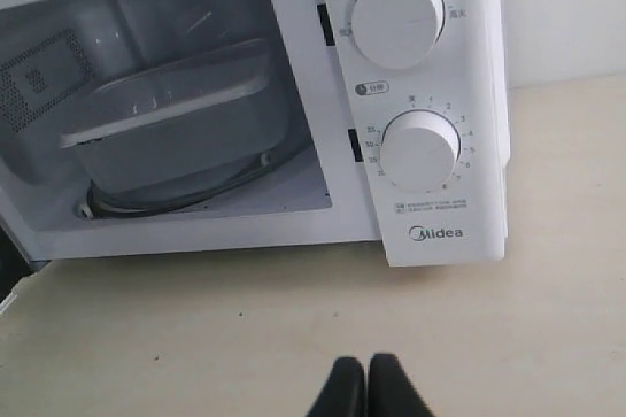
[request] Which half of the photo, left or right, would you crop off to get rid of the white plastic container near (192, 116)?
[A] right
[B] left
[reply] B
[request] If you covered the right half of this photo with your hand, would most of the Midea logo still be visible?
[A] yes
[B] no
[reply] B
